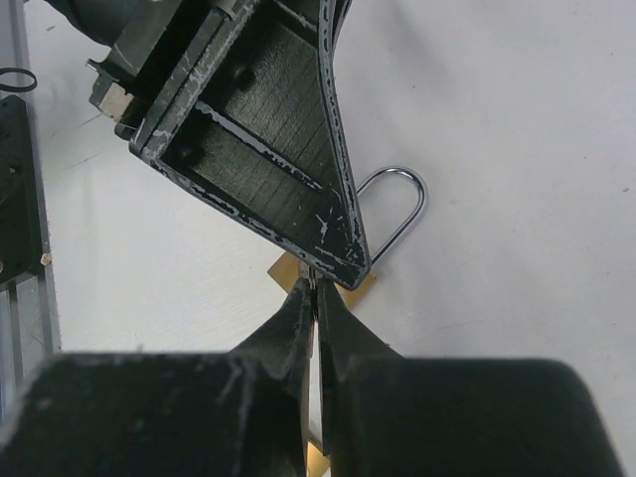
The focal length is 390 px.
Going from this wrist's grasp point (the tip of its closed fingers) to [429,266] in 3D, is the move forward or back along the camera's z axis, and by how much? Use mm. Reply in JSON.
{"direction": "forward", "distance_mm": 92}

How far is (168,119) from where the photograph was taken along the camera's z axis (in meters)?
0.112

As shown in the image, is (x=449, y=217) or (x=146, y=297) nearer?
(x=449, y=217)

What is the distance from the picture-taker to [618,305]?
0.691 ft

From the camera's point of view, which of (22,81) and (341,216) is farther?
(22,81)

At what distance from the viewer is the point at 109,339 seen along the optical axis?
0.925 ft

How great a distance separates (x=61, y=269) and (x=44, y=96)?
0.617ft

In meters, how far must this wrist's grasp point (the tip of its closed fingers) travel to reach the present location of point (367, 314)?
0.102

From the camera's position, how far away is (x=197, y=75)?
111mm

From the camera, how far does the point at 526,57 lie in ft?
0.871

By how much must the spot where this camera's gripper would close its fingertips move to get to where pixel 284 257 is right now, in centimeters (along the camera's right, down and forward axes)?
(-2.1, -0.7, 10.3)

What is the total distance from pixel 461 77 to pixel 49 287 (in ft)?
1.173

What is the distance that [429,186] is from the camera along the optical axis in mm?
256

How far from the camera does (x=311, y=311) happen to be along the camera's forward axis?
0.364 ft

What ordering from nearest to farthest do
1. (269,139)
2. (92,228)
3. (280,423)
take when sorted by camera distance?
(280,423) → (269,139) → (92,228)

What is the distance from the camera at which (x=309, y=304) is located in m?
0.115

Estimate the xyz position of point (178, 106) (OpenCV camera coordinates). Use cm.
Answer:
(-4.1, -3.9, 11.2)

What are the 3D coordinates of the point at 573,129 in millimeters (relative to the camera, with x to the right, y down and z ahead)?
(162, -71, 243)

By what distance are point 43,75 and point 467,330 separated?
0.456 meters

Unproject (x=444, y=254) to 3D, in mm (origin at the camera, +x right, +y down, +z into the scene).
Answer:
(78, 9, 241)

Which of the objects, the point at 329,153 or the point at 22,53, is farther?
the point at 22,53

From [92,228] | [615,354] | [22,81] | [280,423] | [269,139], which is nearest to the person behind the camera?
[280,423]

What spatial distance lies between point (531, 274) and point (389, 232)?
0.088 m

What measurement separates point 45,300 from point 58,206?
0.269 feet

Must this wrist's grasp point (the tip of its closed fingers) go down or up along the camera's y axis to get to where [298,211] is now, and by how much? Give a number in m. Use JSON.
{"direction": "up", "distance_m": 0.028}

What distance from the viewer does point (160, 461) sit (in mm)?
29

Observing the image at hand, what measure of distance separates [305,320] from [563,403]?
2.88 inches
